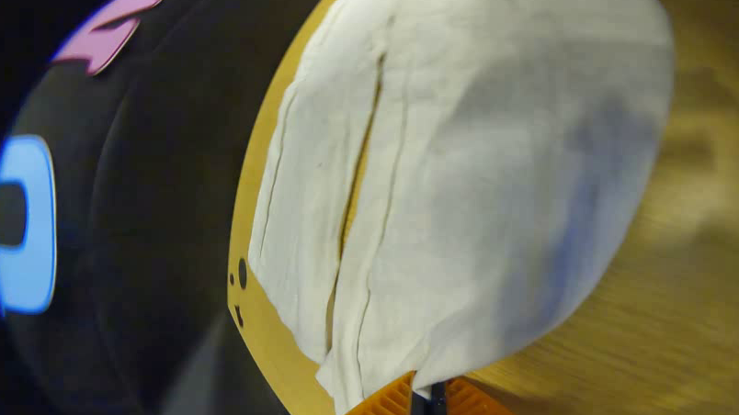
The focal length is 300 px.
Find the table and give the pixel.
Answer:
(725, 291)

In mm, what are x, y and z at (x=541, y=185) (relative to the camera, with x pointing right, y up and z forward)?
(62, 11, 94)

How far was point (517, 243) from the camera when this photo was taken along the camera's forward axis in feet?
0.326

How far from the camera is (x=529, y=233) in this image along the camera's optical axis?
0.314 feet

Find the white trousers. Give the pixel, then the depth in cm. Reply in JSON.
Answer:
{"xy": [477, 144], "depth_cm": 11.8}

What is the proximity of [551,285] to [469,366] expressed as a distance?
5.4 cm

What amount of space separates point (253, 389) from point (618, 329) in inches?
24.73

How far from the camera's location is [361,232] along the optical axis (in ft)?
0.596

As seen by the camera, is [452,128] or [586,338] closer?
[586,338]

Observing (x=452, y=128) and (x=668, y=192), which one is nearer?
(x=668, y=192)

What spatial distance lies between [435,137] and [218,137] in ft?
1.400

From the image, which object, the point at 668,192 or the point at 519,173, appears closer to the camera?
the point at 668,192

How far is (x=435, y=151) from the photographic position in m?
0.137

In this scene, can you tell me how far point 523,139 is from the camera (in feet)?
0.331

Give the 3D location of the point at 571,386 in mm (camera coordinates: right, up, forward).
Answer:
(74, -77, 72)

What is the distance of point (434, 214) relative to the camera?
0.132 meters

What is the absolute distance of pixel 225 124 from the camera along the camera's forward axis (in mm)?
437

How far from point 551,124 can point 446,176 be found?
5.3cm

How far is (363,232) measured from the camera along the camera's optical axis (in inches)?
7.11
